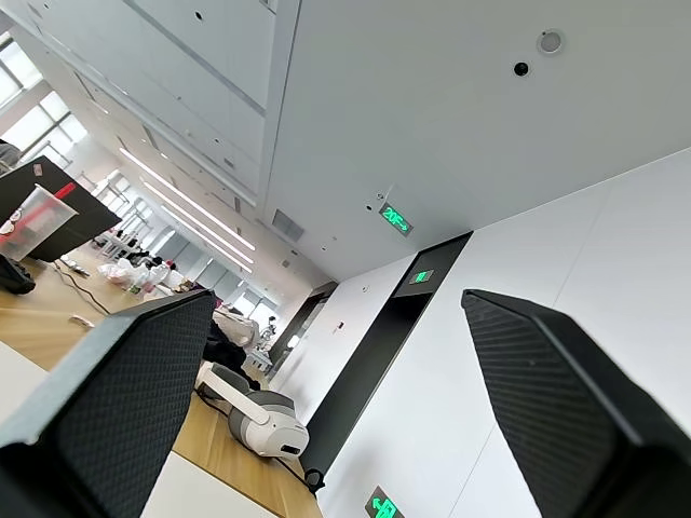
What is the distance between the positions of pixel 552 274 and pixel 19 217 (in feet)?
6.283

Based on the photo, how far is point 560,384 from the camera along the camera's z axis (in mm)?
60

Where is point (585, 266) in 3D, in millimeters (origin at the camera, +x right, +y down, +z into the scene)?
(1077, -61, 1455)

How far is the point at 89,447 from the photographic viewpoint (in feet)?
0.176

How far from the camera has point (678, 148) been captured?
147.7cm

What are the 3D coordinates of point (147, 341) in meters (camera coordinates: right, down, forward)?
(-0.041, 0.013, 0.068)

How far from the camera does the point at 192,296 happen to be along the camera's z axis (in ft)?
0.292

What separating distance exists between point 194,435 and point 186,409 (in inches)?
20.72

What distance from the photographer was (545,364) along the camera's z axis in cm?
6.4

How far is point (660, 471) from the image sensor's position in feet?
0.146

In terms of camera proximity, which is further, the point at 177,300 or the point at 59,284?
the point at 59,284

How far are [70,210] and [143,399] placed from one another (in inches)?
33.07

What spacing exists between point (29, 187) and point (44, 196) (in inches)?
2.82

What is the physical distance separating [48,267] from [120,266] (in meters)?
0.555

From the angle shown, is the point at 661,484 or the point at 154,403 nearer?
the point at 661,484

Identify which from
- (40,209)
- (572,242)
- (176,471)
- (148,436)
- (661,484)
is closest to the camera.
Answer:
(661,484)

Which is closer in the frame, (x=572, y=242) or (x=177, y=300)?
(x=177, y=300)

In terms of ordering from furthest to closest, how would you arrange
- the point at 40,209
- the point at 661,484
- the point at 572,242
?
the point at 572,242 > the point at 40,209 > the point at 661,484

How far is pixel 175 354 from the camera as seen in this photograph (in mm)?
79

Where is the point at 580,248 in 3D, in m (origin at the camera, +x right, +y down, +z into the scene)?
(1.132, -0.147, 1.564)

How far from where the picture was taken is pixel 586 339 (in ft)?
0.209

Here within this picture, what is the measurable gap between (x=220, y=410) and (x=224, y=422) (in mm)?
54

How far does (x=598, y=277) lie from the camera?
135.6 cm
